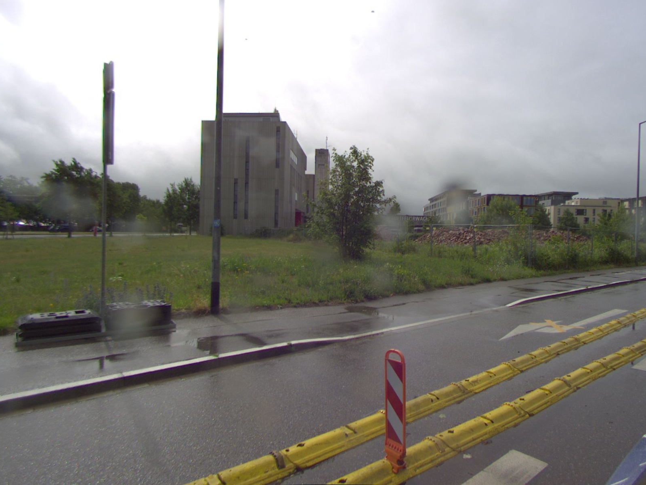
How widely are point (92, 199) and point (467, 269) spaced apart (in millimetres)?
57116

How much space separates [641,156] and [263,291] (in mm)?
25591

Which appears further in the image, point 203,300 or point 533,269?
point 533,269

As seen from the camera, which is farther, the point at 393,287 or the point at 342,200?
the point at 342,200

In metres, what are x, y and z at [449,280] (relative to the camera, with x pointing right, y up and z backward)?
(3.81, -1.09, -11.88)

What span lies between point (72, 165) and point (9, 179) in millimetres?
34202

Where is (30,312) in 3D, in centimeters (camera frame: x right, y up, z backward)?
(-431, -99, -606)

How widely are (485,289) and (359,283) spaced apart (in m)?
3.73

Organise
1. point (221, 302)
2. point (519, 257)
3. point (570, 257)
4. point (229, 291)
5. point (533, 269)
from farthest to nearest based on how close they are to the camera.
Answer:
point (570, 257), point (519, 257), point (533, 269), point (229, 291), point (221, 302)

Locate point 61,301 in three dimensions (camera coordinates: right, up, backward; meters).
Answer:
(-4.40, -0.95, -6.90)

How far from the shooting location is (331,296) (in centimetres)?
903

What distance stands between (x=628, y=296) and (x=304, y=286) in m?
8.77

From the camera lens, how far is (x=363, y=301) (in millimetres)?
9034

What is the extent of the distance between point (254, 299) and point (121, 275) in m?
5.90

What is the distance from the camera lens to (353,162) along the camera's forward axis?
18284 millimetres

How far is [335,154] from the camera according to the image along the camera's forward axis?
18702 millimetres

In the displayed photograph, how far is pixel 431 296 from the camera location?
1006 cm

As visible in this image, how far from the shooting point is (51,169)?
180ft

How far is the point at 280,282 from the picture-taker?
10.5 m

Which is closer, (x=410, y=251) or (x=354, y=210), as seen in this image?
(x=354, y=210)

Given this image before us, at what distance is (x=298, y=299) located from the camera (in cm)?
841

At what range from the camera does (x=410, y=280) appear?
1098 centimetres

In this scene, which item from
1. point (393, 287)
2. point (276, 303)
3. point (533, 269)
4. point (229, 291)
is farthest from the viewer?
point (533, 269)
